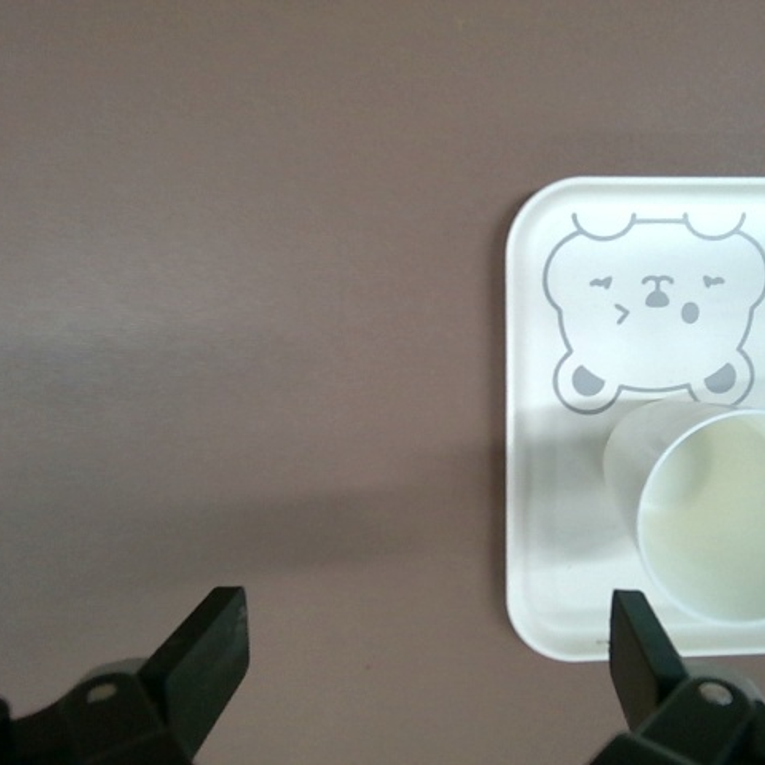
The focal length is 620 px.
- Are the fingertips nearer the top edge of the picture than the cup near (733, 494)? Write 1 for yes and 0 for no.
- 0
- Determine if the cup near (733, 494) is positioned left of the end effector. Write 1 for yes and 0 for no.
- 0
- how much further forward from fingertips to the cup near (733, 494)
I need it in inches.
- approx. 4.6in
